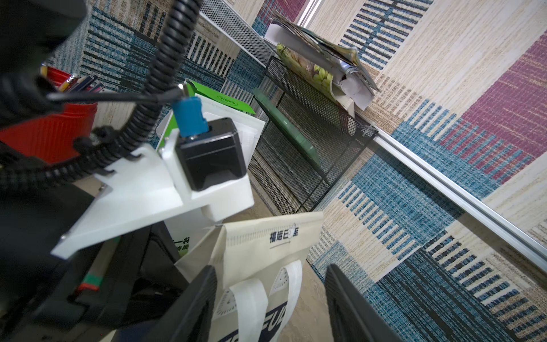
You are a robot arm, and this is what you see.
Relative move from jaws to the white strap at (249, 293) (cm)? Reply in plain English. The hand-frame displacement from the fingertips to the white strap at (249, 293) is 1.4 cm left, 3.8 cm down and 1.7 cm forward.
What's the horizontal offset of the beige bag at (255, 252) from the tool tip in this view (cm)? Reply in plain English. The horizontal offset in the image from the tool tip to the beige bag at (255, 252) is 1.1 cm left.
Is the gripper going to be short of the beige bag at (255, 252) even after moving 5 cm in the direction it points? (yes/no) No
